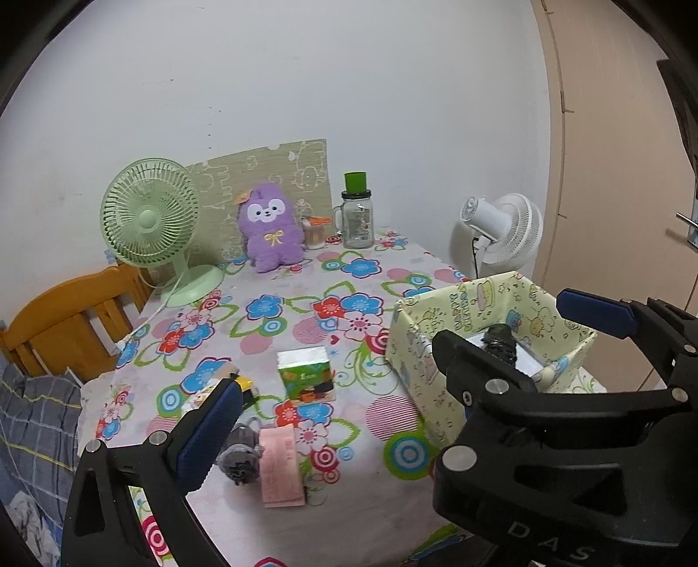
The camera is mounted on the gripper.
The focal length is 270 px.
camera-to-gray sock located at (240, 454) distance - 21.0 centimetres.
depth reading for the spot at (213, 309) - 49.4 centimetres.
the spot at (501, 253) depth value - 76.4 centimetres.
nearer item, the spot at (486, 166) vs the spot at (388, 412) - The spot at (388, 412).
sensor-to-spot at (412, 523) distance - 17.5 centimetres.
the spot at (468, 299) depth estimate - 31.4 centimetres.
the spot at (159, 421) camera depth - 26.9 centimetres.
